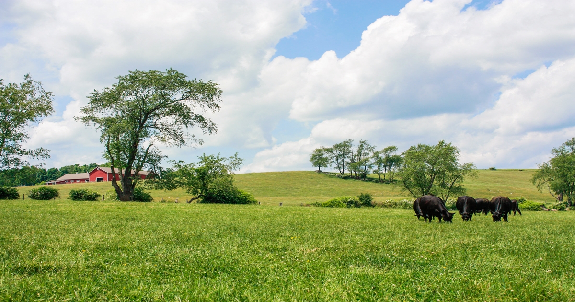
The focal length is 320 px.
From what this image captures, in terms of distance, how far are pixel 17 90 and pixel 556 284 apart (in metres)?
51.2

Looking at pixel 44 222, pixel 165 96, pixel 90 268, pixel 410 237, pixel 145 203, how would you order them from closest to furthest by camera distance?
1. pixel 90 268
2. pixel 410 237
3. pixel 44 222
4. pixel 145 203
5. pixel 165 96

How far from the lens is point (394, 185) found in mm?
52844

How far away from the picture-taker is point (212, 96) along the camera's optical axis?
139 feet

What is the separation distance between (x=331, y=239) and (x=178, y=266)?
5039 mm

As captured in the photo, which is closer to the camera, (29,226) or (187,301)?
(187,301)

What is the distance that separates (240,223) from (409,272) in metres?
9.99

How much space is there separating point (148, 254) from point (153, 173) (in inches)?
1442

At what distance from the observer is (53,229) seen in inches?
448

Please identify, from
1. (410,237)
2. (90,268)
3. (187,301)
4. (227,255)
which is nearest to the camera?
(187,301)

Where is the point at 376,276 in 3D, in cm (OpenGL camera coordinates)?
(168, -237, -596)

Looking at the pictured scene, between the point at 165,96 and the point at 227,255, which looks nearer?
the point at 227,255

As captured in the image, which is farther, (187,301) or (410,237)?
(410,237)

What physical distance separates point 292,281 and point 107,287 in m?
3.20

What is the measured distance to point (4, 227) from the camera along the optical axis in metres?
11.5

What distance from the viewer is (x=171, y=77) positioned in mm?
39875

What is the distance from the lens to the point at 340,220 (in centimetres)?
1753

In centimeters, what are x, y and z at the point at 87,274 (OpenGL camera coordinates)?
(-383, -236, -604)

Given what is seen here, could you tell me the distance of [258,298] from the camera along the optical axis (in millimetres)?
4938

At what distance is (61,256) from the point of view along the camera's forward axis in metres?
7.18

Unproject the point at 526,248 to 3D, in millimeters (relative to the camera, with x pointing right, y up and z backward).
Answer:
(6605, -2683, -8719)

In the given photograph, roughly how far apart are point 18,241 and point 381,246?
10200mm

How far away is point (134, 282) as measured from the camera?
5621 mm
